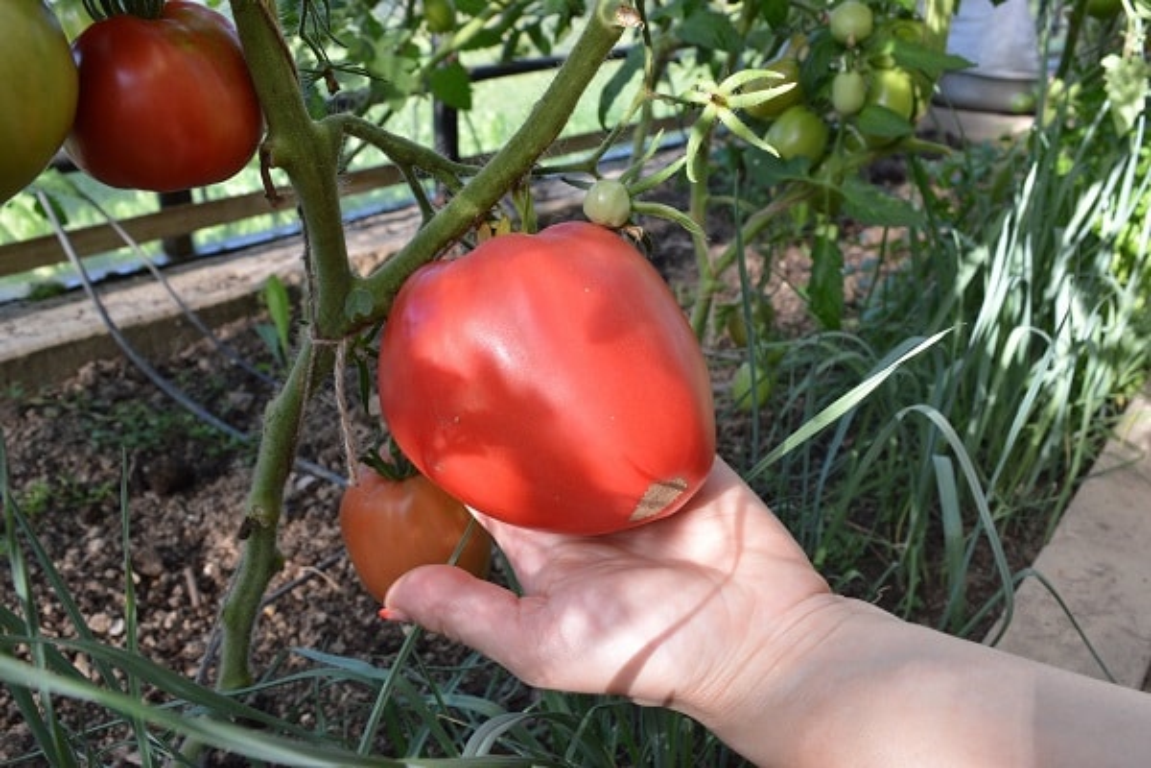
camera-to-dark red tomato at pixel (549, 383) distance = 53 centimetres
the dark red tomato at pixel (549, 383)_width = 11 centimetres
